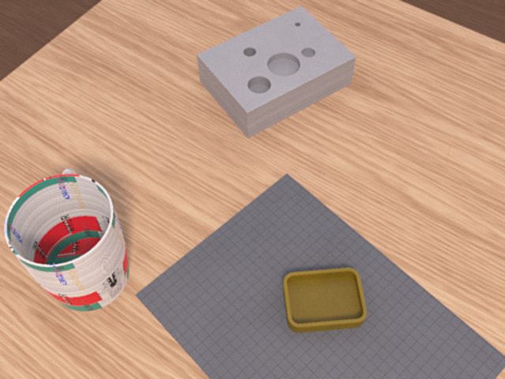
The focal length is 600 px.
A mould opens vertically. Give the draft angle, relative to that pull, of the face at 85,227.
roughly 6°
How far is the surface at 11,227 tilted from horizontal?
roughly 90°
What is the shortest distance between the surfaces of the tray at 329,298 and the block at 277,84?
roughly 18.8 cm
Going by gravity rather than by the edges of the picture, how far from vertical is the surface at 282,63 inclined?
roughly 90°
